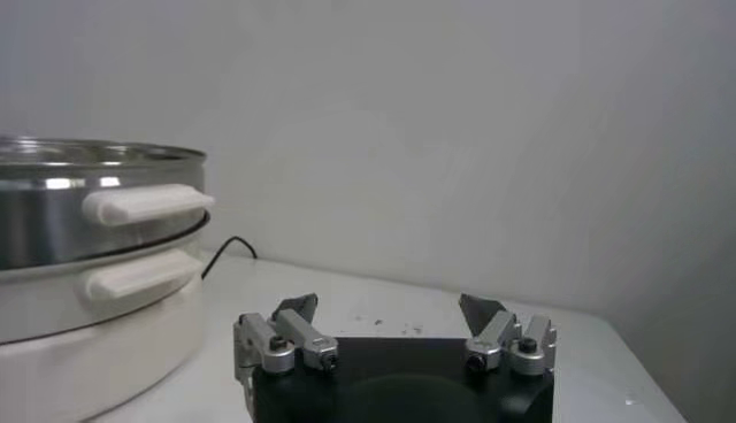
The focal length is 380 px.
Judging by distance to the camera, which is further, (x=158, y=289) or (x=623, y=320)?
(x=623, y=320)

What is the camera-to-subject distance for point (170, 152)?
0.486m

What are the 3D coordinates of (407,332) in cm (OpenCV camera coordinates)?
(4.8, 15.7, 51.4)

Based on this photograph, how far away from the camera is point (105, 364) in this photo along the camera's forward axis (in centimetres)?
31.8

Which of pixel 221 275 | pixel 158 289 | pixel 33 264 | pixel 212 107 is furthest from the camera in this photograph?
pixel 212 107

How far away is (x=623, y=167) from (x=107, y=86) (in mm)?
965

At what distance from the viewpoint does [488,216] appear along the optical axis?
628 millimetres

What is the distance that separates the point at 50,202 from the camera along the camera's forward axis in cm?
26.4

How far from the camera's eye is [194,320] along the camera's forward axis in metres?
0.416

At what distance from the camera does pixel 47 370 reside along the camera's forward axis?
0.288 m

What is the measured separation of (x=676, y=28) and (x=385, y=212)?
1.605 feet

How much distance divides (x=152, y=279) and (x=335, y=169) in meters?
0.416

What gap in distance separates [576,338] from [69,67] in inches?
42.43

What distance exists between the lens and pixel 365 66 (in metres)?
0.638

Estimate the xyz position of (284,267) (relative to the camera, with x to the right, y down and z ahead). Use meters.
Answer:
(-0.164, 0.096, 0.714)

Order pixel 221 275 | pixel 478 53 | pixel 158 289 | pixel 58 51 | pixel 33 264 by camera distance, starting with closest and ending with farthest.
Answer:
1. pixel 33 264
2. pixel 158 289
3. pixel 478 53
4. pixel 221 275
5. pixel 58 51

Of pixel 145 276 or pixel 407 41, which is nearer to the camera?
pixel 145 276

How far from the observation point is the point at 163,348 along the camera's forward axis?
0.368 m

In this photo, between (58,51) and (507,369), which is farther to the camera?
(58,51)

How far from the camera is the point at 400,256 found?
679mm

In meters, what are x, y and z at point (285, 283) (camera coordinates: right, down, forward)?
(-0.146, 0.113, 0.643)

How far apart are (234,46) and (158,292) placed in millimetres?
515

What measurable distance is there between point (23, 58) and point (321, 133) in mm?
704
